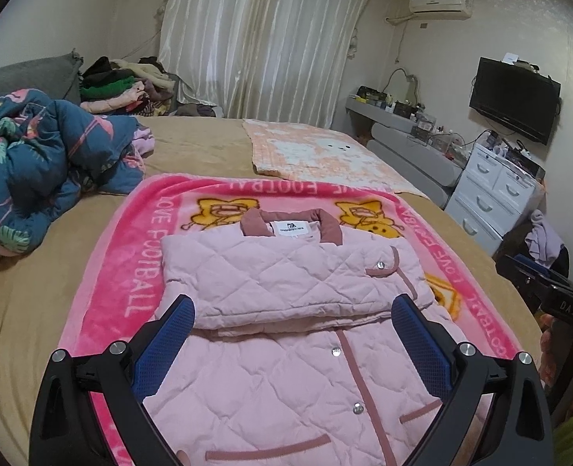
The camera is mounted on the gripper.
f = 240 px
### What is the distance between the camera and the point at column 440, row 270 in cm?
about 56 centimetres

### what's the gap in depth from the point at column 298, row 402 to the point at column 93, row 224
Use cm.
about 24 centimetres

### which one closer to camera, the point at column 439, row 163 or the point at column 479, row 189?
the point at column 479, row 189

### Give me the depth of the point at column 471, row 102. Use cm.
about 133 centimetres

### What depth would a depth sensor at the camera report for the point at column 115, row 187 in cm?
about 60 centimetres

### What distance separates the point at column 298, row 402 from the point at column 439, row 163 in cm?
about 186 centimetres

